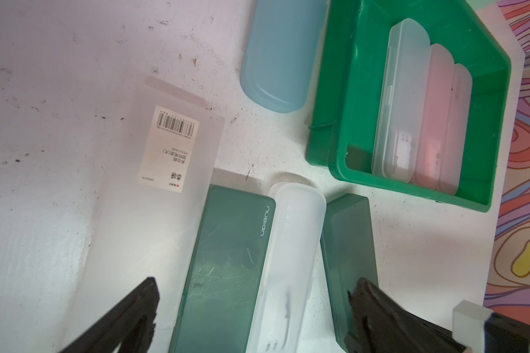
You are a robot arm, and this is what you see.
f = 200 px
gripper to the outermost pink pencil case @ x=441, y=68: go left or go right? right
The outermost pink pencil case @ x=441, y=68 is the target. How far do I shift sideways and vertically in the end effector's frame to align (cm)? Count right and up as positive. (29.7, 8.5)
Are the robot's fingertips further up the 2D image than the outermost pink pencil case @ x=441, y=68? no
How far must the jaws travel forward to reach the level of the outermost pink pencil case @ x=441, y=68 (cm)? 29.4
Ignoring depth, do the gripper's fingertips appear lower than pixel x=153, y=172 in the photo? yes
